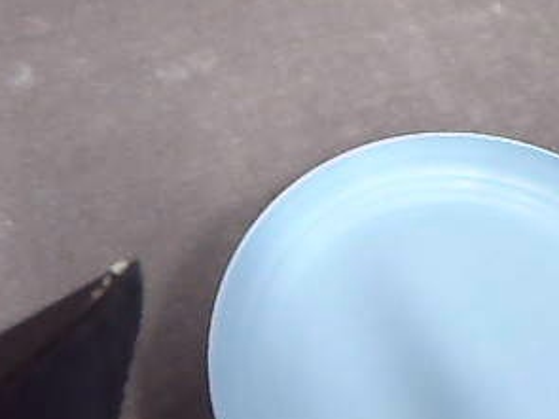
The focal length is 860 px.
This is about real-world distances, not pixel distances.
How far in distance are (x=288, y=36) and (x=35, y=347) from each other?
368 mm

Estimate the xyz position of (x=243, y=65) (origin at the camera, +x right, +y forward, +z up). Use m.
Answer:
(-0.019, 0.445, 0.074)

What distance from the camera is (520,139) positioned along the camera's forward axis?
1.378 feet

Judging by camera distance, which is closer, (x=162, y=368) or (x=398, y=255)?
(x=162, y=368)

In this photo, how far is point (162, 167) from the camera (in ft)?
1.33

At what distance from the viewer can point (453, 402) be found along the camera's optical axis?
33.5 cm

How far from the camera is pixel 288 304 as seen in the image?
35.7 cm

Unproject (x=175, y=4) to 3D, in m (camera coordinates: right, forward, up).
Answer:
(-0.057, 0.471, 0.112)

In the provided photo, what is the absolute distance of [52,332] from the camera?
0.366 ft

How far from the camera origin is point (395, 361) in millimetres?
345

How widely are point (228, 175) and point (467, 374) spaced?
141mm

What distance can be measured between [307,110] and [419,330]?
131mm

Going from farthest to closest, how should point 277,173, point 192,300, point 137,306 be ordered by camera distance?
point 277,173
point 192,300
point 137,306

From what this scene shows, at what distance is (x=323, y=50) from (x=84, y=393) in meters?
0.35

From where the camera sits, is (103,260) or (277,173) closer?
(103,260)

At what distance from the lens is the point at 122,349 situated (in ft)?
0.42

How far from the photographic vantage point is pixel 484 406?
1.096 ft

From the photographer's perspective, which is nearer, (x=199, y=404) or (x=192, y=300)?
(x=199, y=404)

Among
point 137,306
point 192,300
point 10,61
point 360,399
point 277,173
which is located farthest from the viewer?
point 10,61

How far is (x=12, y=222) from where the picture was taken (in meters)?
0.39

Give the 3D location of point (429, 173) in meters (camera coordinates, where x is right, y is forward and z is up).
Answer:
(0.068, 0.388, 0.016)
